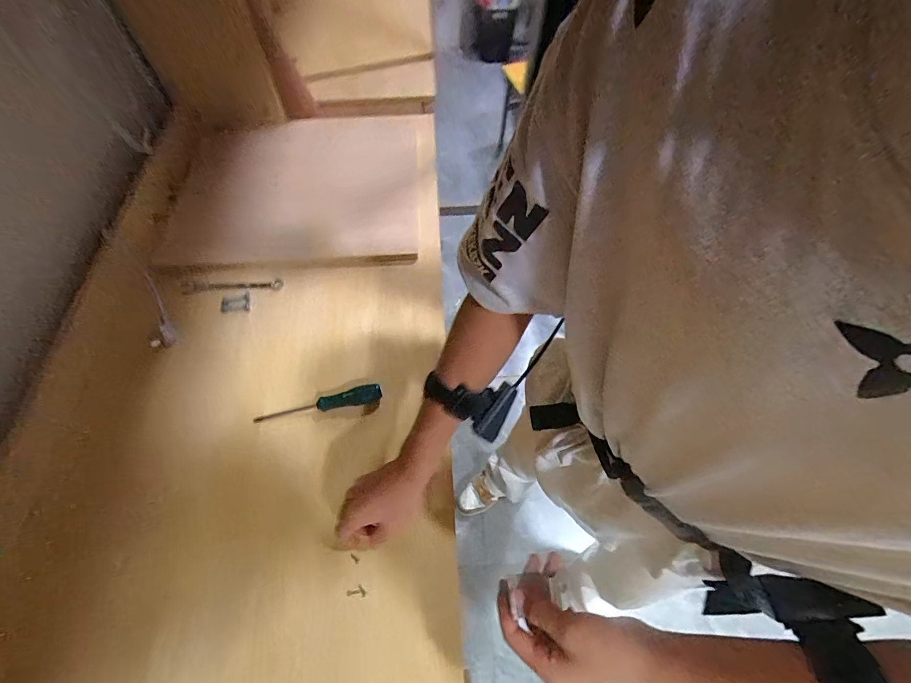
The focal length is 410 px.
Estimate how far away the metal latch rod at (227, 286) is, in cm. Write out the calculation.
Endpoints: (183, 288), (283, 284)
Actual span ≈ 18.3 cm
Apparent span = √((283 - 183)² + (288 - 284)²) = 100 px
Depth = focal length · actual span / apparent span = 410 · 18.3 / 100 = 75.0 cm
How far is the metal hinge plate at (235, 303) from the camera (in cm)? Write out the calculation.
Endpoints: (220, 303), (251, 301)
Actual span ≈ 5.5 cm
Apparent span = √((251 - 220)² + (303 - 301)²) = 31 px
Depth = focal length · actual span / apparent span = 410 · 5.5 / 31 = 72.7 cm
